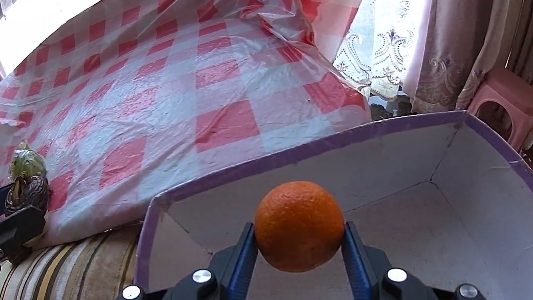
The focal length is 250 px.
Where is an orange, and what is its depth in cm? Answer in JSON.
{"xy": [298, 219], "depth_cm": 10.2}
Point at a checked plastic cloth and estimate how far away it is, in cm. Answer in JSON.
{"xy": [202, 69], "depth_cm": 29.6}
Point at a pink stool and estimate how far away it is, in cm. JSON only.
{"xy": [502, 87], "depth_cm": 67.8}
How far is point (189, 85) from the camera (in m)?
0.272
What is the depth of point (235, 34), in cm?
37.3
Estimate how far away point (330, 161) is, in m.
0.205
